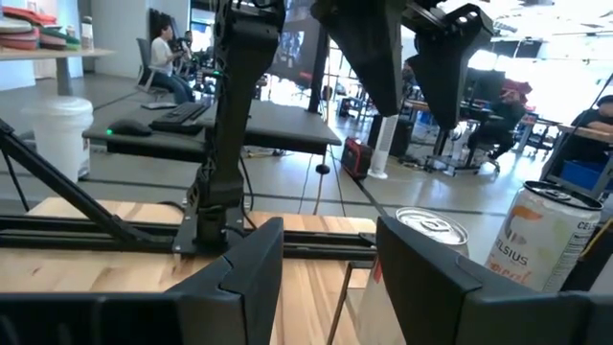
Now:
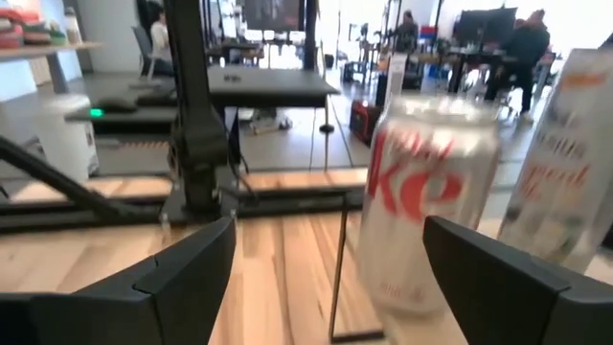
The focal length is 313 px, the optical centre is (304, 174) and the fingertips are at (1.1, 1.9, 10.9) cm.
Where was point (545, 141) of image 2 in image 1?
[502, 247]
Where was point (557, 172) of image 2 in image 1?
[509, 272]
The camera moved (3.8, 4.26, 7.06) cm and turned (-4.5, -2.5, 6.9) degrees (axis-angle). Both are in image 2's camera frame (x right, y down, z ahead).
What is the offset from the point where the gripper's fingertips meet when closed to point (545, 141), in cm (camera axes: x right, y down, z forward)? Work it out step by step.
Same point in image 1: (502, 247)
Lens distortion: small
Without the rotation = (502, 247) rotated by (4.5, 2.5, -6.9) degrees = (525, 198)
Shift in y = 198 - 141 = 57 px
Pixels from centre = 198 - 174 = 24 px
Depth = (focal length * move down - pixels from centre * move ahead) / shift = (313 * 4.26 - 24 * 7.06) / 57 = (1333.38 - 169.44) / 57 = 1163.94 / 57 = 20.4 cm
Right of the camera ≈ 15.9 cm
Down from the camera ≈ -2.2 cm
Offset = (right, down, depth) - fingertips = (15.9, -2.2, 20.4) - (1.1, 1.9, 10.9) = (14.8, -4.1, 9.5) cm
If I closed now, would that point be between the fingertips? no
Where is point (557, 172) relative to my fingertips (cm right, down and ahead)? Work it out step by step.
Same point in image 1: (509, 272)
Lens distortion: small
Without the rotation = (509, 272) rotated by (4.5, 2.5, -6.9) degrees = (534, 222)
Shift in y = 222 - 172 = 50 px
Pixels from centre = 222 - 174 = 48 px
Depth = (focal length * move down - pixels from centre * move ahead) / shift = (313 * 4.26 - 48 * 7.06) / 50 = (1333.38 - 338.88) / 50 = 994.5 / 50 = 19.9 cm
Right of the camera ≈ 16.4 cm
Down from the camera ≈ -0.1 cm
Offset = (right, down, depth) - fingertips = (16.4, -0.1, 19.9) - (1.1, 1.9, 10.9) = (15.3, -2.0, 9.0) cm
If I closed now, would that point be between the fingertips? no
